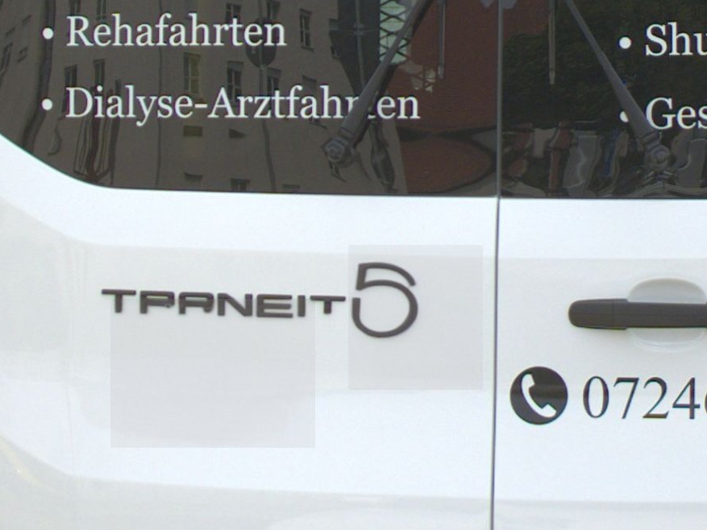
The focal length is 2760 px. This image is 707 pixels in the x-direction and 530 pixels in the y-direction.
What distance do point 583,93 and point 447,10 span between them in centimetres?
25

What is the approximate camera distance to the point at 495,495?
3806 mm

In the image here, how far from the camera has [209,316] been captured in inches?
154

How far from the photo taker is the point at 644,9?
12.4ft

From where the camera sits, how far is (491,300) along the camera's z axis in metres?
3.83

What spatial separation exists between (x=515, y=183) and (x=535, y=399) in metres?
0.30

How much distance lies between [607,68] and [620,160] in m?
0.23

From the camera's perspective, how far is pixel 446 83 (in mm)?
3828

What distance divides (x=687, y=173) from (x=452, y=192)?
1.08 ft

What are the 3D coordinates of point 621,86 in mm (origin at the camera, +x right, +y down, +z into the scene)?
(370, -245, 3808)

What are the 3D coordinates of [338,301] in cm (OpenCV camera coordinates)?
(-2, 5, 386)

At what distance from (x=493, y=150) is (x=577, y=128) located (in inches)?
4.9

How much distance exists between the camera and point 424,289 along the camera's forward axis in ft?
12.6

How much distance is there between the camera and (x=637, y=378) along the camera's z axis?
3.77 metres

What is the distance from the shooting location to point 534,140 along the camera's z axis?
3.83 m

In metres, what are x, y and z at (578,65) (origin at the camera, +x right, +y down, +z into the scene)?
(0.31, -0.28, 3.82)

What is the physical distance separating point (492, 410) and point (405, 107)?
0.44 m

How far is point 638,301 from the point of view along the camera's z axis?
376 centimetres
